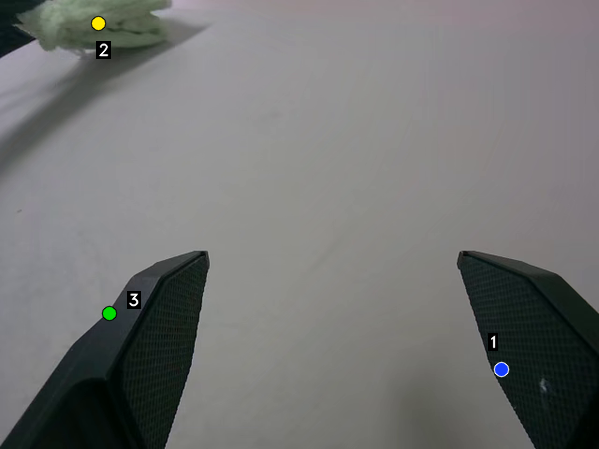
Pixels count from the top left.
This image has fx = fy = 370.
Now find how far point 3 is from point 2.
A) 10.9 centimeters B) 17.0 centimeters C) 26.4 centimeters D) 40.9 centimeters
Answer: D)
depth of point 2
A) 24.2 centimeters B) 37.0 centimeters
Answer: B)
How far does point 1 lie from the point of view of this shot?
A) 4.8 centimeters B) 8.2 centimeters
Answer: B)
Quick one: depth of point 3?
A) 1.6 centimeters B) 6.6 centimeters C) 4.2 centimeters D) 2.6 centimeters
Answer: B)
